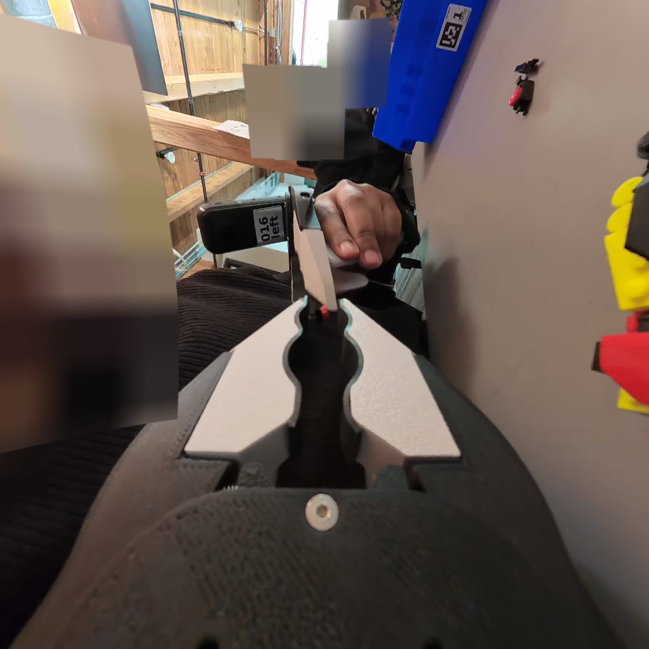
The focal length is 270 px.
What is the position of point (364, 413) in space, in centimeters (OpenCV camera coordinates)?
(1.1, 2.4, 7.3)

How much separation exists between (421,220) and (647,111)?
31.7 centimetres

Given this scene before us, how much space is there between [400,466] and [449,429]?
0.018 meters

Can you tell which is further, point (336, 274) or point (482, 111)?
point (482, 111)

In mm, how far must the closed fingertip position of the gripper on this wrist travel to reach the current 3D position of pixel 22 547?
227

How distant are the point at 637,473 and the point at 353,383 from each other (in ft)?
0.247

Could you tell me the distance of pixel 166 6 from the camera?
2871mm

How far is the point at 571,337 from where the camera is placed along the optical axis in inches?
3.89

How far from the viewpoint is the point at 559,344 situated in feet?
0.339

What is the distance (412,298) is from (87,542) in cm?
36.5

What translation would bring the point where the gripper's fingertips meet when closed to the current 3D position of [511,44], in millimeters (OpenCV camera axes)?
(157, -220, 76)

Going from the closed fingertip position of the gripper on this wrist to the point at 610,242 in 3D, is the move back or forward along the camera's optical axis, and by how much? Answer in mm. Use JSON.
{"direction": "back", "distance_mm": 76}

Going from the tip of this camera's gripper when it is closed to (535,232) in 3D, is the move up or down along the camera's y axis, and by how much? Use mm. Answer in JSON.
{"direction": "up", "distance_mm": 31}

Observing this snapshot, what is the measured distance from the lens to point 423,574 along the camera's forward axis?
4.3cm

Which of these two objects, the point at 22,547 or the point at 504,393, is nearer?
the point at 504,393

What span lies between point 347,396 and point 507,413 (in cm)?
8.8

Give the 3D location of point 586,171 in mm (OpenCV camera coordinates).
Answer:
(108, -63, 112)

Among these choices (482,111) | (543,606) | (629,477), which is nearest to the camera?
(543,606)

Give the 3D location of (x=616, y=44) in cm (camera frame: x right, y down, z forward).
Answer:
(12.2, -11.8, 11.4)

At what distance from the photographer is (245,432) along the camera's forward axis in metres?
0.068

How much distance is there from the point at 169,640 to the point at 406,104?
579 millimetres

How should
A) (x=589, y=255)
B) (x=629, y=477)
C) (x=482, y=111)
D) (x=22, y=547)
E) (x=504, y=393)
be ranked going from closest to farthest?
(x=629, y=477)
(x=589, y=255)
(x=504, y=393)
(x=22, y=547)
(x=482, y=111)

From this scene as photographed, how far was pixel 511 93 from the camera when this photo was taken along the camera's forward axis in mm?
203

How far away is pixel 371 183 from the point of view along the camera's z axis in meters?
1.069

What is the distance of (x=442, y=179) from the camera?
1.099 ft

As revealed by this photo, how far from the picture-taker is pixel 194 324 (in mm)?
281

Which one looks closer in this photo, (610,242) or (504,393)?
(610,242)
